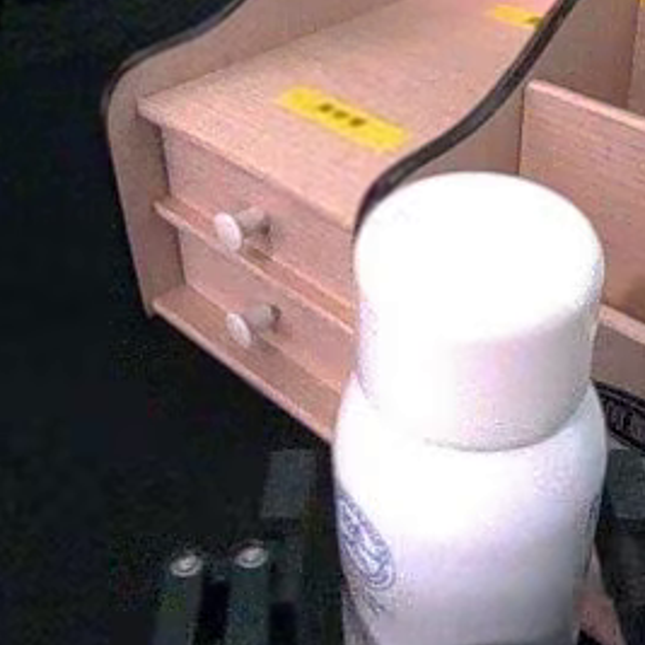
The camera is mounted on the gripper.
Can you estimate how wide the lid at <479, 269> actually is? approximately 0.032 meters
